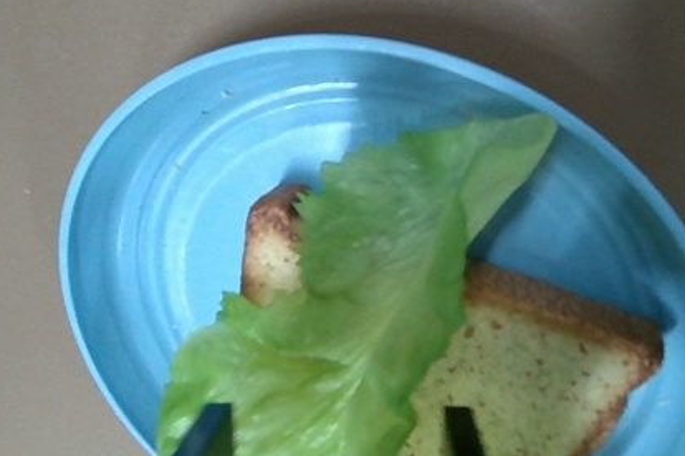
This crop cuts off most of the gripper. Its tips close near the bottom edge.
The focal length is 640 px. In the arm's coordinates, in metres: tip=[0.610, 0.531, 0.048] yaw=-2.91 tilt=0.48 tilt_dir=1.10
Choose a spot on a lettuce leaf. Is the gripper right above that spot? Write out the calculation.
Lettuce leaf: pixel (348, 337)
Spot straight below the gripper: (341, 440)
Gap right in the picture ≈ 0.001 m
Gap up in the picture ≈ 0.029 m
Picture right, in the arm's axes = (cos(yaw), sin(yaw)) = (cos(-2.91), sin(-2.91)) = (-0.973, -0.230)
Picture up, in the arm's axes = (-sin(yaw), cos(yaw)) = (0.230, -0.973)
Move = gap right × picture right + gap up × picture up = 0.001 × (-0.973, -0.230) + 0.029 × (0.230, -0.973) = (0.006, -0.028) m
New position = tip + move = (0.610, 0.531) + (0.006, -0.028) = (0.616, 0.503) m
Length of the move = √(0.006² + (-0.028)²) = 0.029 m
Lined up (within 0.02 m)? 0.029 ≥ 0.02, so no
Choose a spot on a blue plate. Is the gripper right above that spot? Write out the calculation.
Blue plate: pixel (149, 238)
Spot straight below the gripper: (341, 440)
Gap right in the picture ≈ -0.086 m
Gap up in the picture ≈ 0.020 m
Picture right, in the arm's axes = (cos(yaw), sin(yaw)) = (cos(-2.91), sin(-2.91)) = (-0.973, -0.230)
Picture up, in the arm's axes = (-sin(yaw), cos(yaw)) = (0.230, -0.973)
Move = gap right × picture right + gap up × picture up = -0.086 × (-0.973, -0.230) + 0.020 × (0.230, -0.973) = (0.088, 0.000) m
New position = tip + move = (0.610, 0.531) + (0.088, 0.000) = (0.698, 0.531) m
Length of the move = √(0.088² + 0.000²) = 0.088 m
Lined up (within 0.02 m)? 0.088 ≥ 0.02, so no
